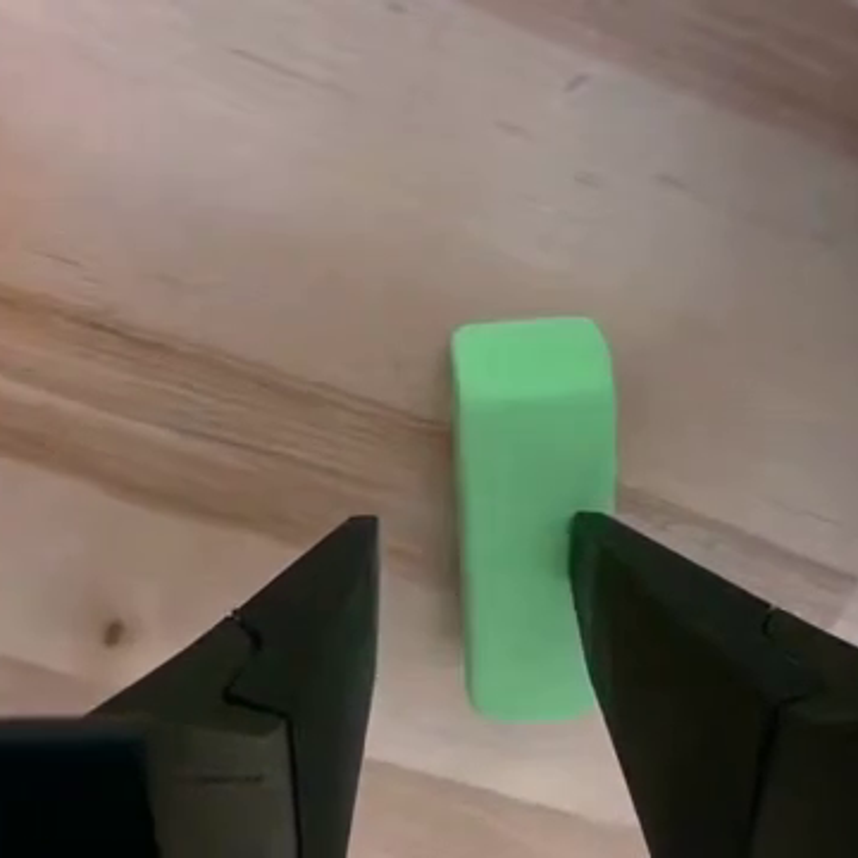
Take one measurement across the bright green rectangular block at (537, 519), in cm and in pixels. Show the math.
Actual span ≈ 6.0 cm
Opposite edges: (531, 320), (544, 721)
Span in the image = √((544 − 531)² + (721 − 320)²) = 401 px
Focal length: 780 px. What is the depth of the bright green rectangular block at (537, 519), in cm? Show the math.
Distance from the camera = focal length × actual span / span in the image = 780 × 6.0 / 401 = 11.7 cm
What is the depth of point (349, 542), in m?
0.096
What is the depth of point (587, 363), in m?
0.105
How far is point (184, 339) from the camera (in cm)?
10.8
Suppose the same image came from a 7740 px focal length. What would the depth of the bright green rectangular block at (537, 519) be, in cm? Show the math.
Distance from the camera = focal length × actual span / span in the image = 7740 × 6.0 / 401 = 115.8 cm
